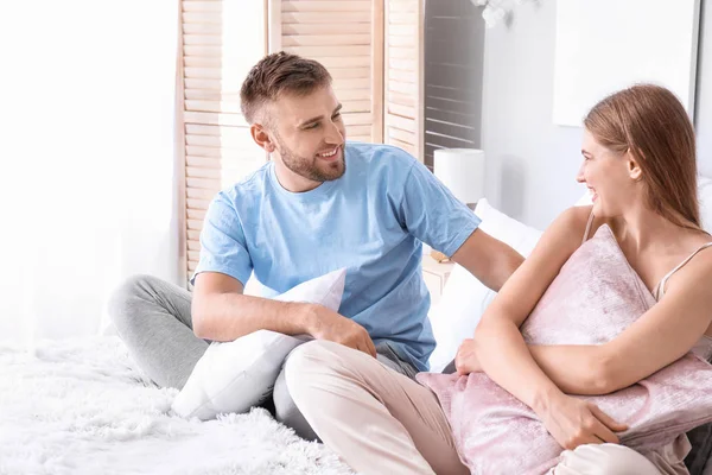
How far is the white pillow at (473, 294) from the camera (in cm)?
277.1
